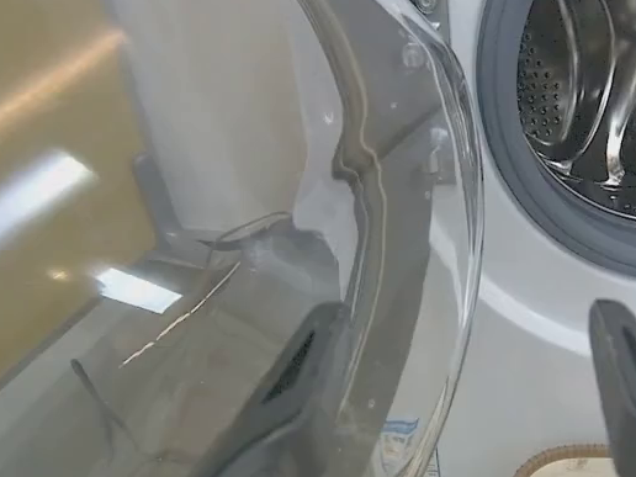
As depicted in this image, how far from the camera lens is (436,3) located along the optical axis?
0.41 m

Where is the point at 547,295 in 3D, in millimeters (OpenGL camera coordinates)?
(197, -49, -497)

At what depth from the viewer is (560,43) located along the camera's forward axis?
74.5 centimetres

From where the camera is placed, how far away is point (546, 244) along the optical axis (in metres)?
0.48

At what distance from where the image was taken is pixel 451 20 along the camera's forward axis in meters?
0.42

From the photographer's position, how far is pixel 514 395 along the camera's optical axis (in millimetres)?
540

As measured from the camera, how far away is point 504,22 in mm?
408

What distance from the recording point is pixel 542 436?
555mm

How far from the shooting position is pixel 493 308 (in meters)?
0.50

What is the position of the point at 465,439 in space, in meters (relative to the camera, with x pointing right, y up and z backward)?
(0.146, -0.206, -0.591)

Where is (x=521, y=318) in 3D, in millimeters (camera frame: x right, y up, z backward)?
(176, -70, -504)

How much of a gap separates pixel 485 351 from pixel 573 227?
0.465 feet

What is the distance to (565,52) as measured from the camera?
0.75 metres
